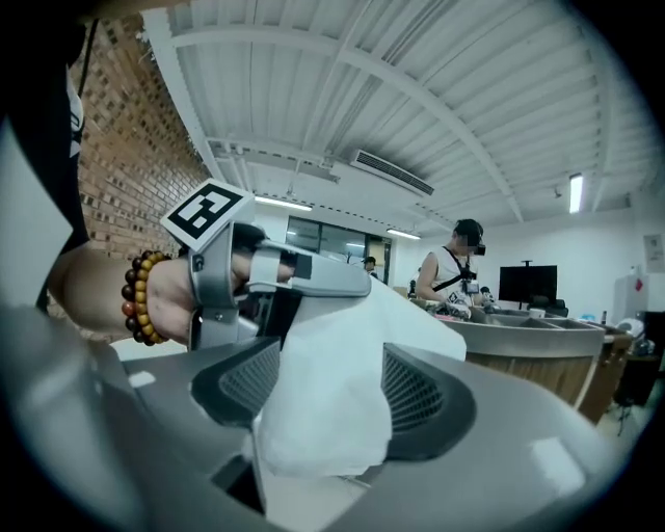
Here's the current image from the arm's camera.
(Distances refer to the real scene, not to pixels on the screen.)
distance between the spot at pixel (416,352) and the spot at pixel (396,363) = 13 mm
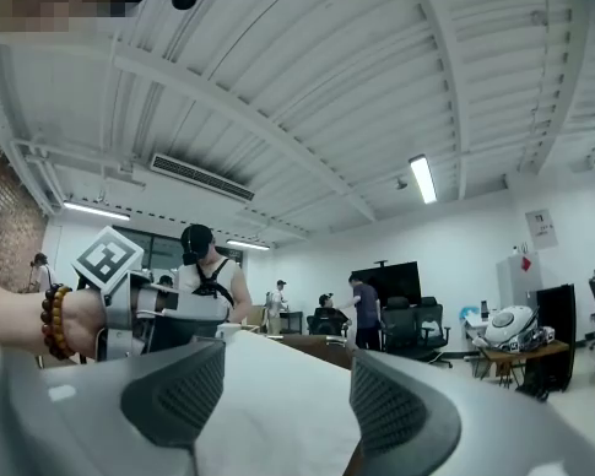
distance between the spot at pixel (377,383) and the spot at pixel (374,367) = 7 mm
